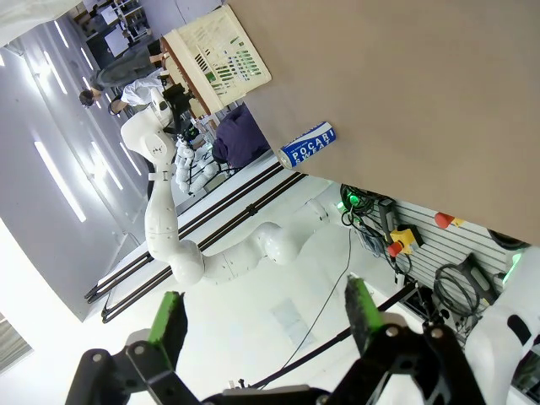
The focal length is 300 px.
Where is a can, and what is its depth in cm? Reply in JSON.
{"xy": [319, 137], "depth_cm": 66.4}
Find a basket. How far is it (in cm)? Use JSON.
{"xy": [222, 63], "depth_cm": 73.2}
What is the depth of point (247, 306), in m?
1.44
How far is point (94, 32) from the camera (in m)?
6.46
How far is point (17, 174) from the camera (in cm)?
216.6
